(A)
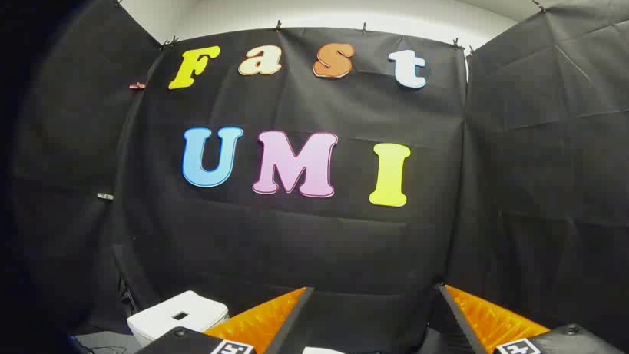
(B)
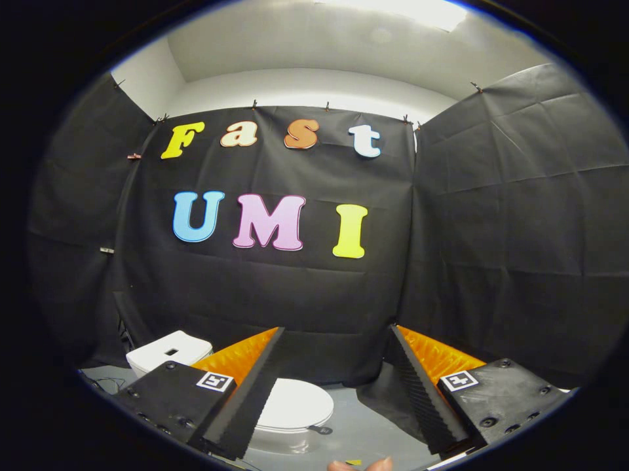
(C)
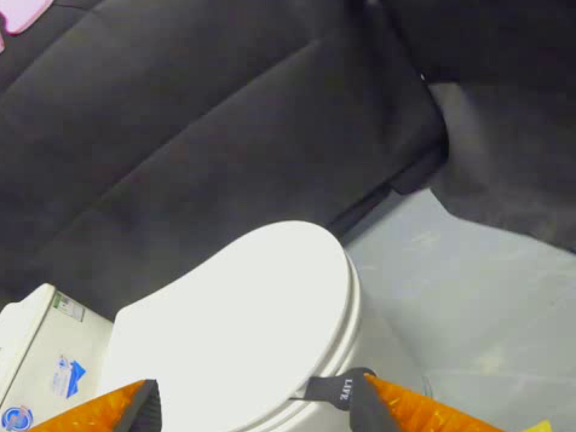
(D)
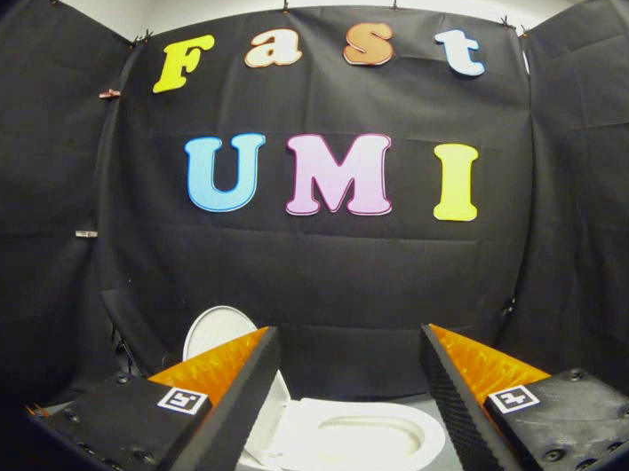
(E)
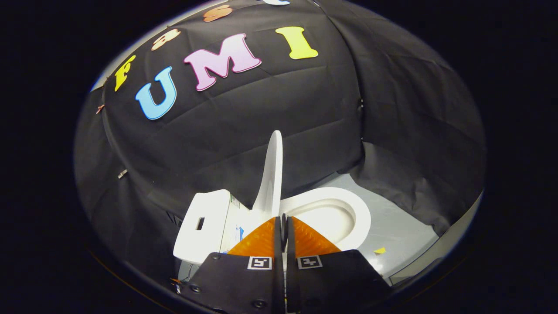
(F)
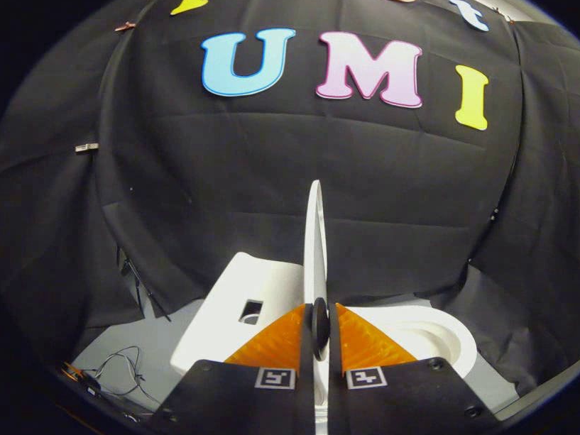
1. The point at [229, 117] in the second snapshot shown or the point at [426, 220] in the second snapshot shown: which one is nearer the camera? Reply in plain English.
The nearer to the camera, of the point at [229, 117] in the second snapshot shown and the point at [426, 220] in the second snapshot shown, is the point at [426, 220] in the second snapshot shown.
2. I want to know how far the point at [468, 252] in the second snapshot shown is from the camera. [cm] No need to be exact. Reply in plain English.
The camera is separated from the point at [468, 252] in the second snapshot shown by 68 centimetres.
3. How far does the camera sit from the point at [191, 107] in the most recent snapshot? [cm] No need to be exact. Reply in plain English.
The photo places the point at [191, 107] in the most recent snapshot at a depth of 70 centimetres.
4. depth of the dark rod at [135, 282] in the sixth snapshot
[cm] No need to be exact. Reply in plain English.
Relative to the camera, the dark rod at [135, 282] in the sixth snapshot sits at a depth of 99 centimetres.
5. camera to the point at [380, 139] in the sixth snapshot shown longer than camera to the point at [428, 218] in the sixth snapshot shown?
No
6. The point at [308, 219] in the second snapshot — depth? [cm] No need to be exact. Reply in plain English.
The point at [308, 219] in the second snapshot sits 109 centimetres from the camera.
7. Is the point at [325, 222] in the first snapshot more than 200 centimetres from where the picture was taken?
No
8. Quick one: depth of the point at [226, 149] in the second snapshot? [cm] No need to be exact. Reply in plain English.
The camera depth at the point at [226, 149] in the second snapshot is 114 centimetres.
